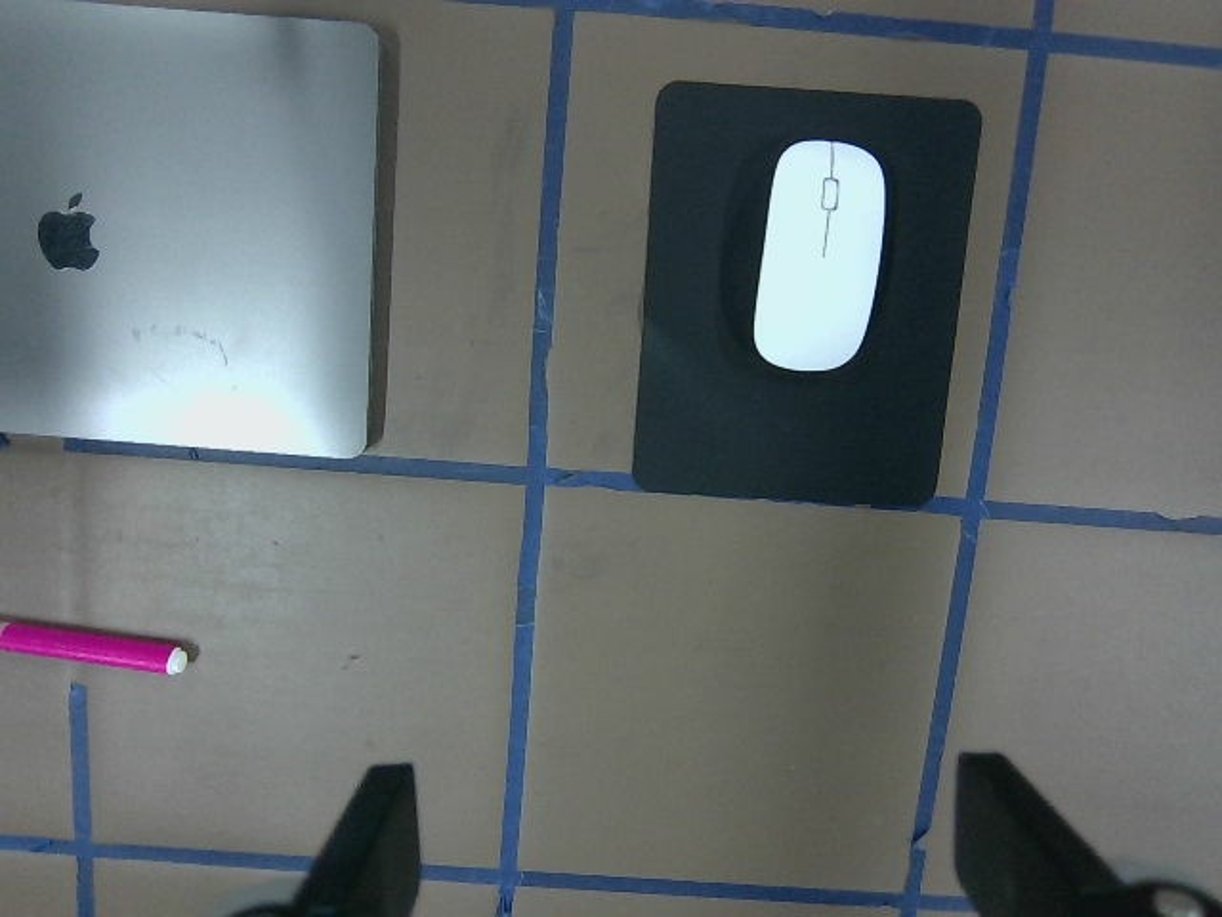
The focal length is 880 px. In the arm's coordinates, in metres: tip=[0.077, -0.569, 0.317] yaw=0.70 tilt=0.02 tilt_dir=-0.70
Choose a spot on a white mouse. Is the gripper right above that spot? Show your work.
White mouse: pixel (829, 190)
Where the gripper would land: (637, 498)
Gap right in the image ≈ 0.096 m
Gap up in the image ≈ 0.156 m
Image right, in the arm's axes = (cos(yaw), sin(yaw)) = (cos(0.70), sin(0.70)) = (0.765, 0.644)
Image up, in the arm's axes = (-sin(yaw), cos(yaw)) = (-0.644, 0.765)
Move = gap right × image right + gap up × image up = 0.096 × (0.765, 0.644) + 0.156 × (-0.644, 0.765) = (-0.027, 0.181) m
Goal = tip + move = (0.077, -0.569) + (-0.027, 0.181) = (0.050, -0.388) m
Length of the move = √((-0.027)² + 0.181²) = 0.183 m
Lined up (within 0.02 m)? 0.183 ≥ 0.02, so no
